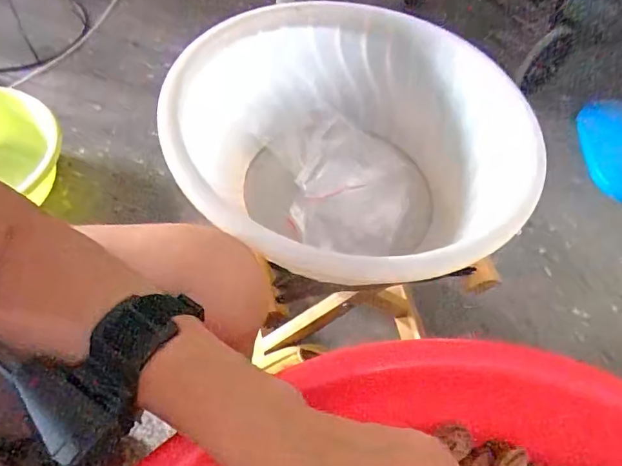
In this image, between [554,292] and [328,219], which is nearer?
[328,219]

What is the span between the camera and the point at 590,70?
3.498 ft

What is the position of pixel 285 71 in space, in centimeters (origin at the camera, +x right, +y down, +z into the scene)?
(-3.1, -19.7, 60.1)

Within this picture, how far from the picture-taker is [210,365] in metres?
0.25

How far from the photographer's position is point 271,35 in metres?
0.56

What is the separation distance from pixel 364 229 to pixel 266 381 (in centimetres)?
30.1

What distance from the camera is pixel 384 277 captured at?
41.7 centimetres

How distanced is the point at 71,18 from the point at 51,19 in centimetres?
5.3

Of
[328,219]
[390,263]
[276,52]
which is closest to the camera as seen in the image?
[390,263]

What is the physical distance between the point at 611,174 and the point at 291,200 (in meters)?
0.81

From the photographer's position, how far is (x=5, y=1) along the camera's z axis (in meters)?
1.06

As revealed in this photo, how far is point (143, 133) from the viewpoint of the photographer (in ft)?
3.18

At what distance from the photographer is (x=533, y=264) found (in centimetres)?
87.2

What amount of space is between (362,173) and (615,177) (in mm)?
752

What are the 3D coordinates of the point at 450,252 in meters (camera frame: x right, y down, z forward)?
(0.111, 0.016, 0.382)

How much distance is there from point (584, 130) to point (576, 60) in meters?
0.17

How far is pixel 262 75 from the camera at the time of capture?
61.3 cm

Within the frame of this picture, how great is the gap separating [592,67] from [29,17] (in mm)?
1225

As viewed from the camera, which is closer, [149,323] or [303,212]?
[149,323]

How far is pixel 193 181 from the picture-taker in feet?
1.34

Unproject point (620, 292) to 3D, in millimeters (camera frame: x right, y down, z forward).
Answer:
(504, 96, 770)

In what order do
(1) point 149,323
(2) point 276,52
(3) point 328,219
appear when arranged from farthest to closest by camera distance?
(2) point 276,52, (3) point 328,219, (1) point 149,323
